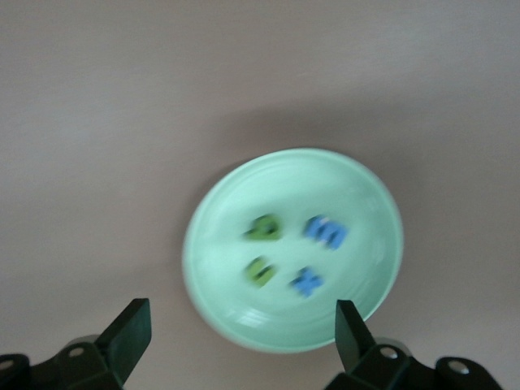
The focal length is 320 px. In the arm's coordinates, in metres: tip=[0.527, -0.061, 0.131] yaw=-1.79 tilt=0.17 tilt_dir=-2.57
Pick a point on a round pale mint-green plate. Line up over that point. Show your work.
Round pale mint-green plate: at (296, 184)
Spot straight below the gripper: (234, 234)
Offset right in the image ≈ 0.059 m
Offset up in the image ≈ 0.046 m
Image right, in the arm's axes = (cos(yaw), sin(yaw)) = (cos(-1.79), sin(-1.79)) = (-0.217, -0.976)
Image up, in the arm's axes = (-sin(yaw), cos(yaw)) = (0.976, -0.217)
Move = offset right · image right + offset up · image up = 0.059 · (-0.217, -0.976) + 0.046 · (0.976, -0.217) = (0.032, -0.068) m
Goal = tip + move = (0.527, -0.061) + (0.032, -0.068) = (0.559, -0.129) m
Distance to move = √(0.032² + (-0.068)²) = 0.075 m
Lined up before the move (within 0.02 m)? 0.075 ≥ 0.02, so no
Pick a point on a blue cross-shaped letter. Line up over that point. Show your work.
Blue cross-shaped letter: at (307, 282)
Spot straight below the gripper: (234, 234)
Offset right in the image ≈ 0.070 m
Offset up in the image ≈ -0.053 m
Image right, in the arm's axes = (cos(yaw), sin(yaw)) = (cos(-1.79), sin(-1.79)) = (-0.217, -0.976)
Image up, in the arm's axes = (-sin(yaw), cos(yaw)) = (0.976, -0.217)
Move = offset right · image right + offset up · image up = 0.070 · (-0.217, -0.976) + (-0.053) · (0.976, -0.217) = (-0.067, -0.057) m
Goal = tip + move = (0.527, -0.061) + (-0.067, -0.057) = (0.460, -0.118) m
Distance to move = √((-0.067)² + (-0.057)²) = 0.088 m
Lined up before the move (within 0.02 m)? 0.088 ≥ 0.02, so no
